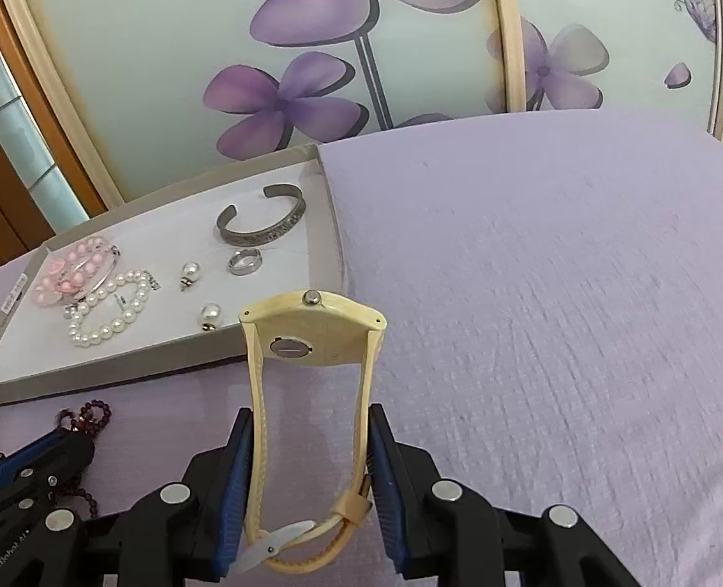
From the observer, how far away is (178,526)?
0.207 ft

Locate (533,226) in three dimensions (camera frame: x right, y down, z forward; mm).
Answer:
(111, -43, 233)

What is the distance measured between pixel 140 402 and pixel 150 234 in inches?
6.88

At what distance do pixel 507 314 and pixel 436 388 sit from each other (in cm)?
5.5

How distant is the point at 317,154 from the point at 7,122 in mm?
2202

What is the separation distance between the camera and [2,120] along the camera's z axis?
4.065 ft

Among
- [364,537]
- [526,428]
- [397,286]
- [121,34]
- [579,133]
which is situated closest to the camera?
[364,537]

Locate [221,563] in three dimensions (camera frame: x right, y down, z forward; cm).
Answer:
(-2.6, 5.2, 5.9)

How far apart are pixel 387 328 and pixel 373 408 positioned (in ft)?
0.268

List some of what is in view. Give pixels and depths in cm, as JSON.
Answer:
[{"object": "cream wristwatch", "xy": [313, 334], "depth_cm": 12.8}, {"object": "tray", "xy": [88, 379], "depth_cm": 18.2}]

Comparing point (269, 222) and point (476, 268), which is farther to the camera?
point (269, 222)

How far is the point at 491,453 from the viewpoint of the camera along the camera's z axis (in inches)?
5.51

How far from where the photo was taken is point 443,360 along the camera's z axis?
17.5 cm

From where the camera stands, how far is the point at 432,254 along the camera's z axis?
8.95 inches

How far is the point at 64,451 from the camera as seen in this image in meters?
0.138

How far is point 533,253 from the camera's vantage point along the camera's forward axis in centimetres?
21.5

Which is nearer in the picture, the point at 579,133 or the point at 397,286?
the point at 397,286

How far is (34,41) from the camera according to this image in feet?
1.324
